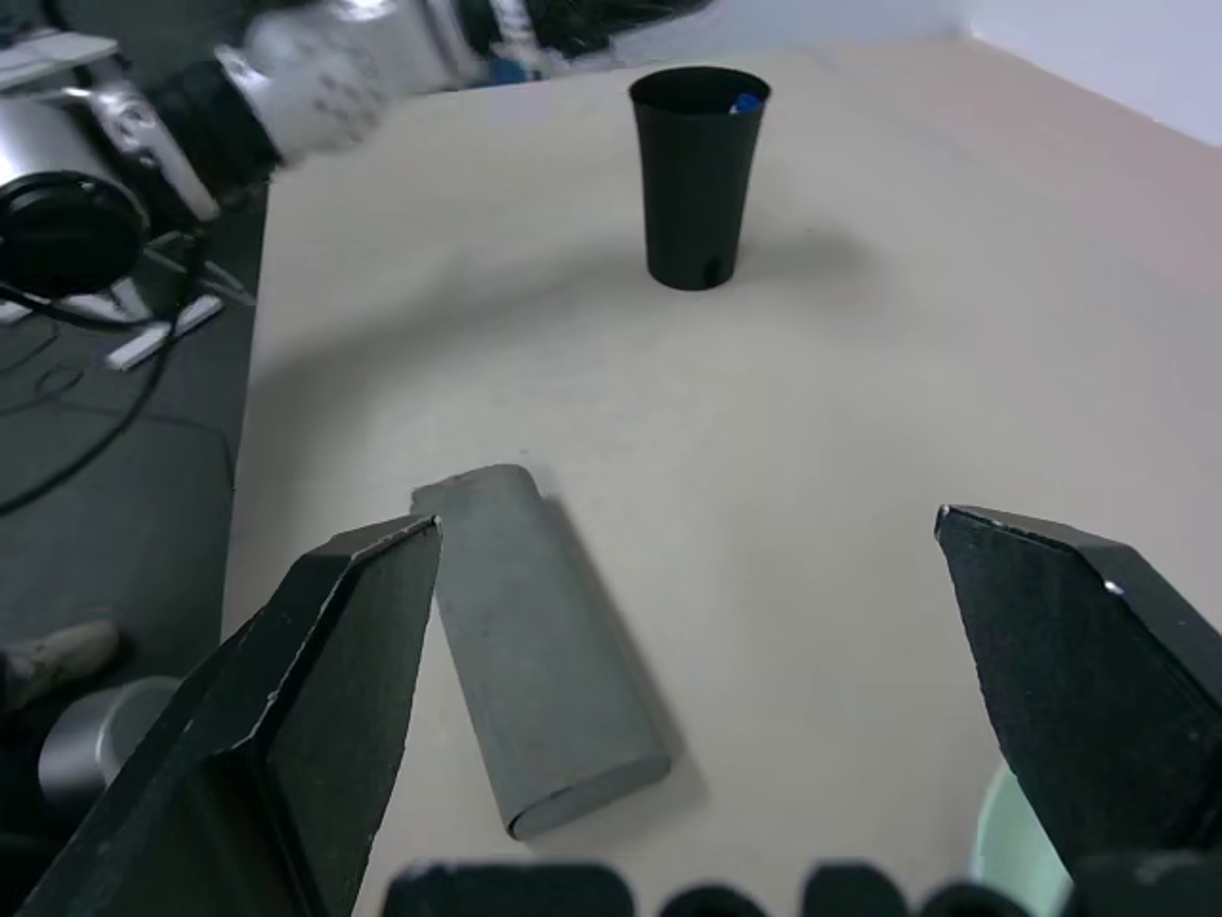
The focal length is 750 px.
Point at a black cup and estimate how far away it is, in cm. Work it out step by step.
Position in the image: (690, 239)
Edge pixels: (700, 67), (700, 289)
Apparent size = 289 − 67 = 222 px
Real size ≈ 12.9 cm
Distance = focal length × real size / apparent size = 750 × 12.9 / 222 = 43.6 cm
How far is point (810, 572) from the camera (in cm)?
29.3
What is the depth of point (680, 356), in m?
0.392
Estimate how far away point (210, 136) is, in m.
0.328
